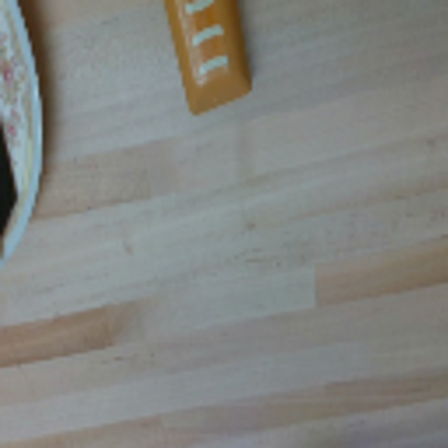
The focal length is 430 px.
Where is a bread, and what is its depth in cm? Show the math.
Position in the image: (208, 54)
Opposite edges: (181, 57), (242, 43)
Size in the image = √((242 - 181)² + (57 - 43)²) = 63 px
Actual size ≈ 4.3 cm
Depth = focal length · actual size / size in the image = 430 · 4.3 / 63 = 29.3 cm
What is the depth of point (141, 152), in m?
0.348
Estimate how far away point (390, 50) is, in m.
0.317
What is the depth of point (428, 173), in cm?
35.0
